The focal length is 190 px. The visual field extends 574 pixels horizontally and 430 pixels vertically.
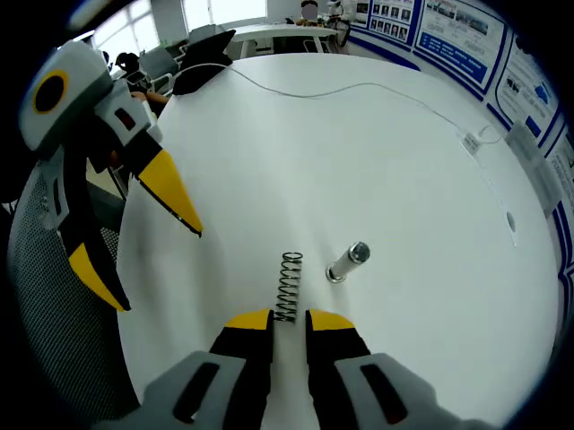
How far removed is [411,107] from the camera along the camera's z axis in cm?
27.4

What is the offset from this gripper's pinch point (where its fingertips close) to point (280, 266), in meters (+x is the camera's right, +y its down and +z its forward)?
(-0.012, -0.027, 0.020)

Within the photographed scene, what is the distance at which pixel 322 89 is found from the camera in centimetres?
28.2

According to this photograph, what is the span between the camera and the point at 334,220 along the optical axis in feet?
0.534

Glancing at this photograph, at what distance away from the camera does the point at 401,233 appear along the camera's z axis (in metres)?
0.156

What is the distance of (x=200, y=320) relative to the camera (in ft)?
0.407

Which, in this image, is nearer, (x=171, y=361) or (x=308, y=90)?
(x=171, y=361)

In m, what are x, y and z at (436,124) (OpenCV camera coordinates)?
(0.290, -0.194, 0.256)

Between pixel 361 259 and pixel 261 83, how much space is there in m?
0.370

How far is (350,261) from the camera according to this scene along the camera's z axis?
9.2cm

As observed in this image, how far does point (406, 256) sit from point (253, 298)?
136 mm

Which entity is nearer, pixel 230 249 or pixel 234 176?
pixel 230 249

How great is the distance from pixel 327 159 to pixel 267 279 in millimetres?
138

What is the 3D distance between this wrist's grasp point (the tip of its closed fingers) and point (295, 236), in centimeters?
5.8

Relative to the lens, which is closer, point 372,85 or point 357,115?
point 357,115

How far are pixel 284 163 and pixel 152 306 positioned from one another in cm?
19.6

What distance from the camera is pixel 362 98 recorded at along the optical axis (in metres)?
0.272

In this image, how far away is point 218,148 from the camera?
0.209 meters

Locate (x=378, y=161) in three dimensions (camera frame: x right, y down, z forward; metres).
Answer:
(0.102, -0.070, 0.197)

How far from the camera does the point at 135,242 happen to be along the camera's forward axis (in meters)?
0.153

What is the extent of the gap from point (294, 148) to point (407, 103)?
0.985ft

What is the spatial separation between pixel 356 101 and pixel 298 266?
0.288 meters

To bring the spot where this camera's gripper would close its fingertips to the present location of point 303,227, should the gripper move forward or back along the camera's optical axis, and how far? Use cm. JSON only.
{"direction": "forward", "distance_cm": 3.4}

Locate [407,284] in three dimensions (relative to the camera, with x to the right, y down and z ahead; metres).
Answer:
(0.101, 0.054, 0.135)

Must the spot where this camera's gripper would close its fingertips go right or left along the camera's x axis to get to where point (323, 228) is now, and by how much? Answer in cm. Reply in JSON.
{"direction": "right", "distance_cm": 2.4}

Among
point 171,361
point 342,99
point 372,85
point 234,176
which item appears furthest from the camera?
point 372,85

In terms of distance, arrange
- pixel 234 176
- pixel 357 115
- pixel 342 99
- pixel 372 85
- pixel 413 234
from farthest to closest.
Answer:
pixel 372 85
pixel 342 99
pixel 357 115
pixel 234 176
pixel 413 234
